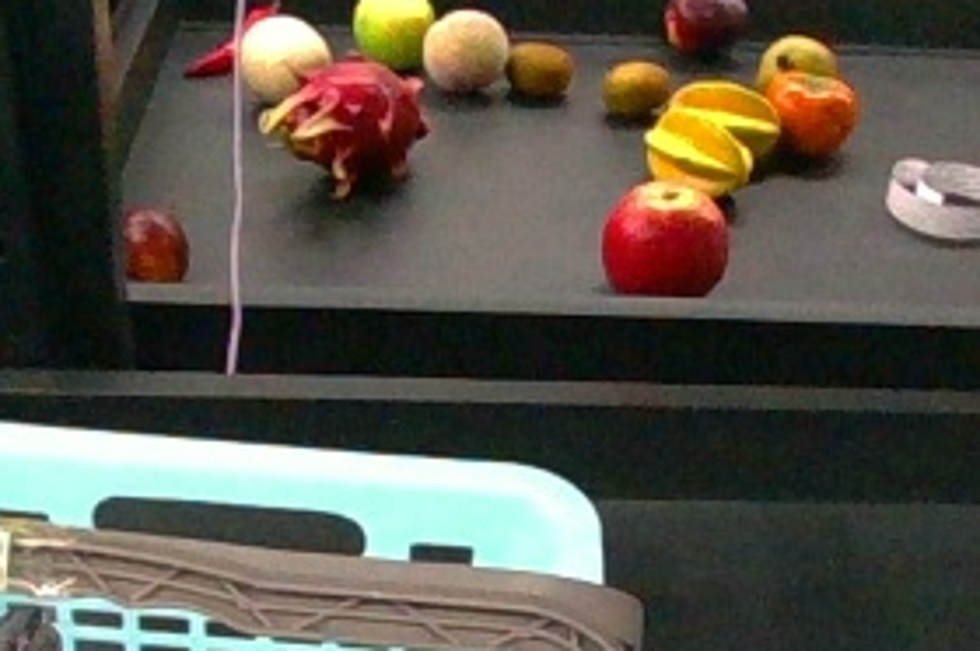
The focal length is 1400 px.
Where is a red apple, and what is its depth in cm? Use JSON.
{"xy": [666, 243], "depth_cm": 102.8}
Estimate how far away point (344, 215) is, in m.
1.152
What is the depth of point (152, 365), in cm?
91.2
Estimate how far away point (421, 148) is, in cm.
127.4
